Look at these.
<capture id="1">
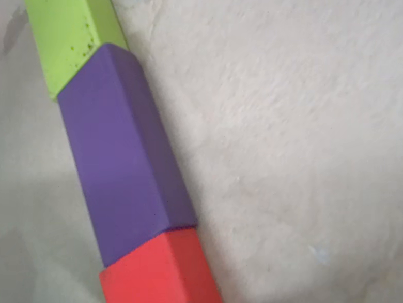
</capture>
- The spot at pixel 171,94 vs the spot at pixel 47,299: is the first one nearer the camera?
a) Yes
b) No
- a
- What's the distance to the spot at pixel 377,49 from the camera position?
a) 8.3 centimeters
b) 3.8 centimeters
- a
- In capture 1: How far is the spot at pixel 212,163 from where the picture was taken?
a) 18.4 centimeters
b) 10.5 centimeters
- b
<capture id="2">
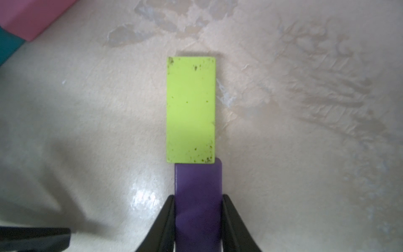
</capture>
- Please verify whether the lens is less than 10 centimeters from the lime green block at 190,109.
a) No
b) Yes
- b
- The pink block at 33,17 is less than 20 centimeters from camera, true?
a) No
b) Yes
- b
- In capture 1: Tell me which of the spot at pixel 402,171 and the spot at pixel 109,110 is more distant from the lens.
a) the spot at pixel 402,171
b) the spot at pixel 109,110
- b
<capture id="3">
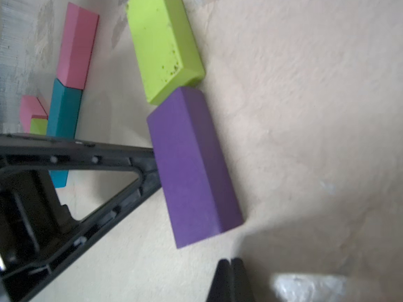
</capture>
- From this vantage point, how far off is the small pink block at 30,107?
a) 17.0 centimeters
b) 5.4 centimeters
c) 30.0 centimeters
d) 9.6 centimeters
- c
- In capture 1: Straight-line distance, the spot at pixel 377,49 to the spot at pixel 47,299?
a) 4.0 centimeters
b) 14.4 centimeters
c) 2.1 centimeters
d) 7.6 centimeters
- b
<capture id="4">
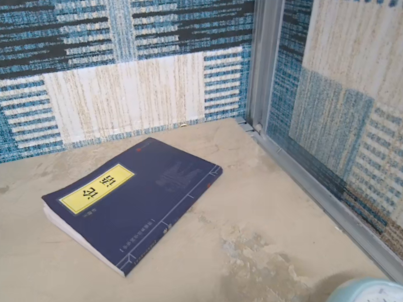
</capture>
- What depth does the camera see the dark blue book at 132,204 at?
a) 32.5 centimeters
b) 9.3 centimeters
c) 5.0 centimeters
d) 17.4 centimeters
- a
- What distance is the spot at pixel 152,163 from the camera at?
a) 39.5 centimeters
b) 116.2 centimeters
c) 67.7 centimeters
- a
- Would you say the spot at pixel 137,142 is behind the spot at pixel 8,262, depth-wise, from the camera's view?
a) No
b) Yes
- b
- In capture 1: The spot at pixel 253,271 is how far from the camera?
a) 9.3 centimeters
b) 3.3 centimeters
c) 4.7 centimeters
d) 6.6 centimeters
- a
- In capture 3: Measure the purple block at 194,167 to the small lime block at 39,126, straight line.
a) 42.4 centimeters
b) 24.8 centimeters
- b
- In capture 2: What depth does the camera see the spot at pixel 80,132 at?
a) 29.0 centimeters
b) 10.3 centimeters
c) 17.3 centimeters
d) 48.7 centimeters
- b
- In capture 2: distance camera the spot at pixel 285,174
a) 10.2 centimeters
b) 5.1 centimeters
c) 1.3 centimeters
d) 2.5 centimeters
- a
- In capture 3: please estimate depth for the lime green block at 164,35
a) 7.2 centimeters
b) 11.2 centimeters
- b
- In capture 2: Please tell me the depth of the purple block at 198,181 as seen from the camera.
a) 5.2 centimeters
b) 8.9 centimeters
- b
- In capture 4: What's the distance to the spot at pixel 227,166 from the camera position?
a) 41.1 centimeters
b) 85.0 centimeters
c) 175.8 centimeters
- a
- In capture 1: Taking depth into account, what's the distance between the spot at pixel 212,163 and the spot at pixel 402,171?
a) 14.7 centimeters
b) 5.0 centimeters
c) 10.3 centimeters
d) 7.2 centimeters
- b
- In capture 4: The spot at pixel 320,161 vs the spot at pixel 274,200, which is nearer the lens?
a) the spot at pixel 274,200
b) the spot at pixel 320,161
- a
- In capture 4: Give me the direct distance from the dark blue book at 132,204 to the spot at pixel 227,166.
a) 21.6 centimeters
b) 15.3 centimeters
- b
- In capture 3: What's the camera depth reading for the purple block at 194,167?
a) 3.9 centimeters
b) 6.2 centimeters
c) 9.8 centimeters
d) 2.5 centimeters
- c
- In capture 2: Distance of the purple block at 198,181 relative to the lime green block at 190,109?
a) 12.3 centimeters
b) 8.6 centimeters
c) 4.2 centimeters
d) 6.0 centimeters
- c
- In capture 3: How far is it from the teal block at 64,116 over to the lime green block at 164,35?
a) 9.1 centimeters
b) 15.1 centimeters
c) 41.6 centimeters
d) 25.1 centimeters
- b
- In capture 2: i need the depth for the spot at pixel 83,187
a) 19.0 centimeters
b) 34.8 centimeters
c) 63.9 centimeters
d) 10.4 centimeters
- d
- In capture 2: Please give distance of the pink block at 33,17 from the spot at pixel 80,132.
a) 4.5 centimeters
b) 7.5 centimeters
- b
